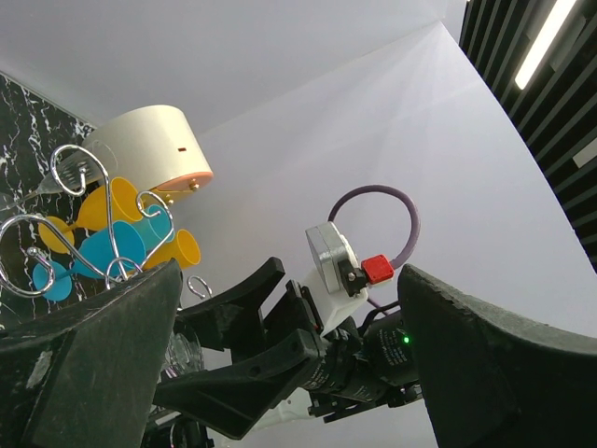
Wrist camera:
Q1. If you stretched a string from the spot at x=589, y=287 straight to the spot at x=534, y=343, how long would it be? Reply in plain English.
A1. The distance separating the spot at x=589, y=287 and the spot at x=534, y=343 is roughly 0.891 meters.

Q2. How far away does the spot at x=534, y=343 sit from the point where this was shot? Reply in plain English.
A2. Relative to the camera, the spot at x=534, y=343 sits at a depth of 0.073 meters.

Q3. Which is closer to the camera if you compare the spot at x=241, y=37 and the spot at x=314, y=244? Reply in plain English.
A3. Between the spot at x=241, y=37 and the spot at x=314, y=244, the lens is nearest to the spot at x=314, y=244.

